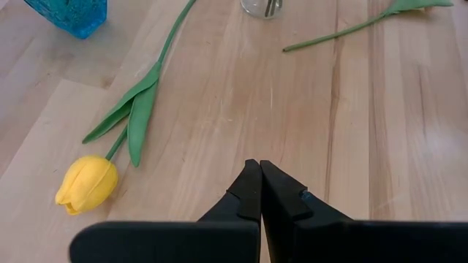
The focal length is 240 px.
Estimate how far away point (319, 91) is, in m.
0.277
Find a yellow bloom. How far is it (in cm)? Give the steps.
Location: (91, 176)
Edge pixels: (68, 170), (104, 200)
Size in the image = √((104 − 68)² + (200 − 170)²) = 47 px
Actual size ≈ 3.5 cm
Distance = focal length × actual size / size in the image = 240 × 3.5 / 47 = 17.9 cm
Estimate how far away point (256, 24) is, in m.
0.300
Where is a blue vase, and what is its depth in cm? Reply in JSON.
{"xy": [78, 15], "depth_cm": 23.1}
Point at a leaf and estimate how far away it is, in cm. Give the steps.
Location: (143, 101)
Edge pixels: (129, 119), (147, 124)
Size in the image = √((147 − 129)² + (124 − 119)²) = 19 px
Actual size ≈ 1.7 cm
Distance = focal length × actual size / size in the image = 240 × 1.7 / 19 = 21.5 cm
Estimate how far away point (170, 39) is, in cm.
27.3
